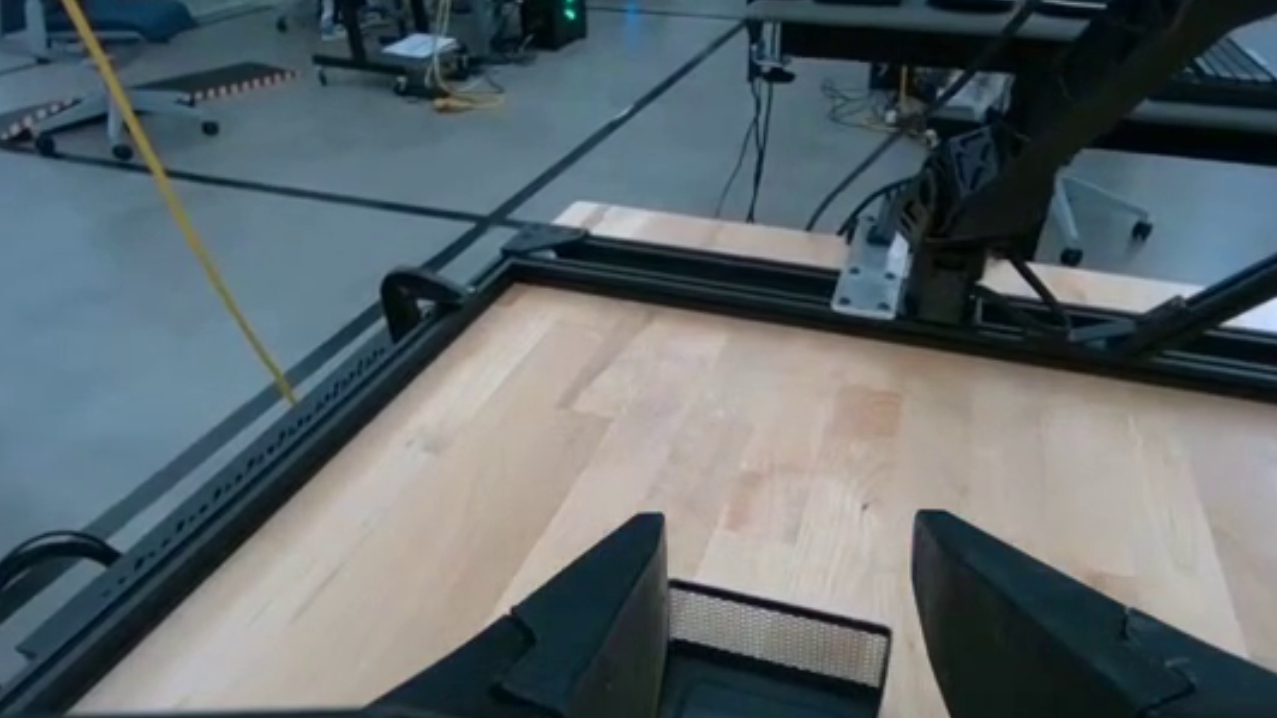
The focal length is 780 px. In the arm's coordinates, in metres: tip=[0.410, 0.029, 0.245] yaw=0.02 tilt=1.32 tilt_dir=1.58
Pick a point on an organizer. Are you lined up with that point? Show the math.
Organizer: at (776, 635)
Where the gripper would land, going straight down: below the picture
Offset right in the picture ~ 0.026 m
Offset up in the picture ~ 0.157 m
Picture right, in the arm's axes = (cos(yaw), sin(yaw)) = (cos(0.02), sin(0.02)) = (1.000, 0.020)
Picture up, in the arm's axes = (-sin(yaw), cos(yaw)) = (-0.020, 1.000)
Move = offset right * picture right + offset up * picture up = 0.026 * (1.000, 0.020) + 0.157 * (-0.020, 1.000) = (0.023, 0.158) m
Goal = tip + move = (0.410, 0.029) + (0.023, 0.158) = (0.433, 0.187) m
Length of the move = sqrt(0.023**2 + 0.158**2) = 0.160 m
Lined up (within 0.02 m)? 0.160 >= 0.02, so no
